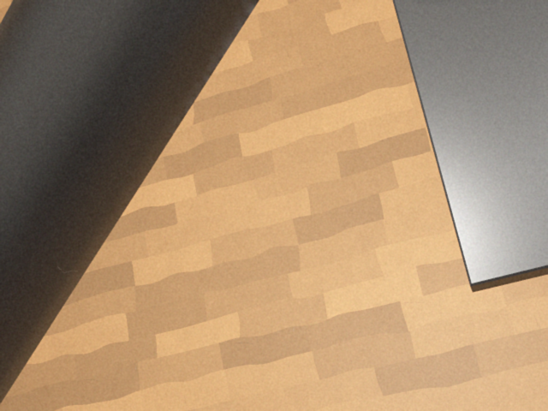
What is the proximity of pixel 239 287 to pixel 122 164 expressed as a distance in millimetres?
1320

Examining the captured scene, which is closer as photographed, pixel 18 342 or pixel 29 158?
pixel 29 158

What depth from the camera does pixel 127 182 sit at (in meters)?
0.177

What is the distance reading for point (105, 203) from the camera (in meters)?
0.176

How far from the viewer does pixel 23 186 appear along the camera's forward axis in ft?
0.543

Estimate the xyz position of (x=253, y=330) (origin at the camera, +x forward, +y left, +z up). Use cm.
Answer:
(144.7, 3.9, -22.9)

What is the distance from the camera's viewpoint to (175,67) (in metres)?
0.163

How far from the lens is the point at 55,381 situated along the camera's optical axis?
5.055ft

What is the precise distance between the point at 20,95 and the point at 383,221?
1298 mm

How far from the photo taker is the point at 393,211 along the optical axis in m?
1.433

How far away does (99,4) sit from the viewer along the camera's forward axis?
0.505 feet

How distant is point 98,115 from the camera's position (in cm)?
16.2

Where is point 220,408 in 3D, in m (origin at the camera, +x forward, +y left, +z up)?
(1.420, 0.097, -0.366)

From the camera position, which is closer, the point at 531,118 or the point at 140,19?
the point at 140,19

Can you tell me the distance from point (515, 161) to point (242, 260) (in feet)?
2.852

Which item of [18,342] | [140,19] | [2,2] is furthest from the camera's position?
[2,2]

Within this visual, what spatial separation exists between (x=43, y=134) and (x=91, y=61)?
0.019 metres

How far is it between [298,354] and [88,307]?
44.9 cm

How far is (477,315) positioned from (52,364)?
823mm

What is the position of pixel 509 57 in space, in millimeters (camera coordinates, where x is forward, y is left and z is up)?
(713, -213, 134)

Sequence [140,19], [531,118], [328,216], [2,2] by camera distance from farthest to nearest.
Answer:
[2,2] → [328,216] → [531,118] → [140,19]

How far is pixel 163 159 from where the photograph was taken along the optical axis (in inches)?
63.78
